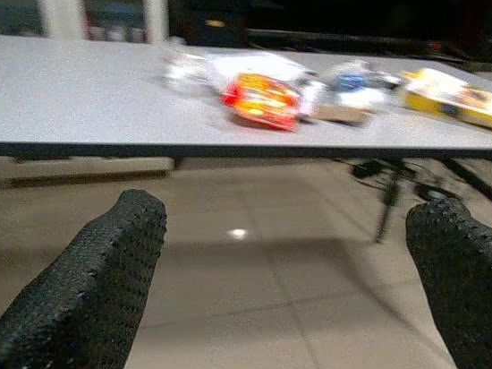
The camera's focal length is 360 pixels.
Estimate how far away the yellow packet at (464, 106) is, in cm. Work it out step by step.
Actual size ≈ 6.0 cm
Endpoints: (461, 120), (471, 85)
Size in pixels = √((471 - 461)² + (120 - 85)²) = 36 px
Depth = focal length · actual size / size in pixels = 360 · 6.0 / 36 = 60.0 cm
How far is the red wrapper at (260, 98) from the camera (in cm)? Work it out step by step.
Actual size ≈ 10.9 cm
Endpoints: (225, 88), (298, 110)
Size in pixels = √((298 - 225)² + (110 - 88)²) = 76 px
Depth = focal length · actual size / size in pixels = 360 · 10.9 / 76 = 51.6 cm
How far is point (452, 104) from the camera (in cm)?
60.5
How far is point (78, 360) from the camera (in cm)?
6.0
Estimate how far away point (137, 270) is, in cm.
8.3
